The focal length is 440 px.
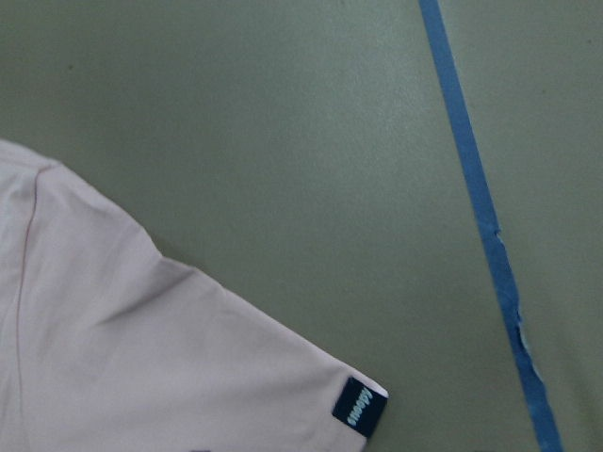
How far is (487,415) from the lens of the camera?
198 mm

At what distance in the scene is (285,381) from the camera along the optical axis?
211 millimetres

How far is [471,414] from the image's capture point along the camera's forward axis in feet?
0.652

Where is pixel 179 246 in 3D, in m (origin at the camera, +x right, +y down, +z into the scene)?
(-0.066, 0.012, 0.232)

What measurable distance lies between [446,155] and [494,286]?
0.231 ft

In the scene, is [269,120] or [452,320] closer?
[452,320]

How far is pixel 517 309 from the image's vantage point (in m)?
0.207

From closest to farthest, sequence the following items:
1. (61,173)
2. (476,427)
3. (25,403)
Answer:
(476,427), (25,403), (61,173)

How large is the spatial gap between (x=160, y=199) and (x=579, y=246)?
21.5cm

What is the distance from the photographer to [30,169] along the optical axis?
249 millimetres

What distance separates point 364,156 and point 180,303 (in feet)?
0.404

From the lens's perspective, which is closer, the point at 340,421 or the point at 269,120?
the point at 340,421

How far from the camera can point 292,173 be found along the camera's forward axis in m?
0.234

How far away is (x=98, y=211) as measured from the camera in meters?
0.238

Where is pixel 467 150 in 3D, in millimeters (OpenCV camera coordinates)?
(86, -39, 227)

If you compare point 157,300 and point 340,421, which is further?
point 157,300

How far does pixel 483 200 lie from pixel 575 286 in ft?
0.190

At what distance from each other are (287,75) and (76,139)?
0.128m

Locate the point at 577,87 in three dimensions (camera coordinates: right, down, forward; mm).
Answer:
(144, -72, 228)

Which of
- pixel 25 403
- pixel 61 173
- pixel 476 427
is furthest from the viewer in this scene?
pixel 61 173

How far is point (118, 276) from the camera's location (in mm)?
228

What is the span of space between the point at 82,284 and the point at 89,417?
66 mm

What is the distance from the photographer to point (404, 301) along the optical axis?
213 mm
